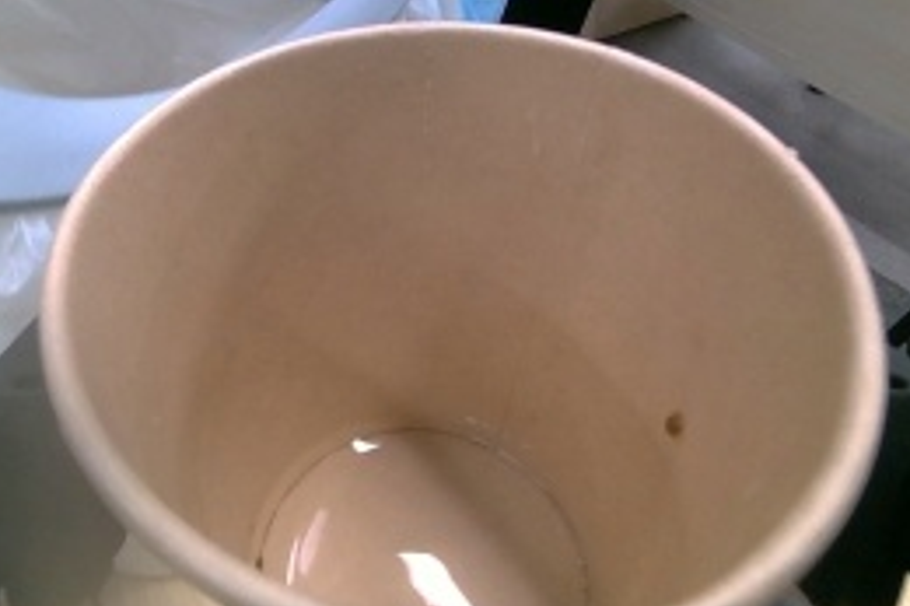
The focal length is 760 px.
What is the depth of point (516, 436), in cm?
14.1
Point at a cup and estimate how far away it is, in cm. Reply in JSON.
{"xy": [467, 355], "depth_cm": 13.5}
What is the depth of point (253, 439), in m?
0.12
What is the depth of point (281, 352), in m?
0.12
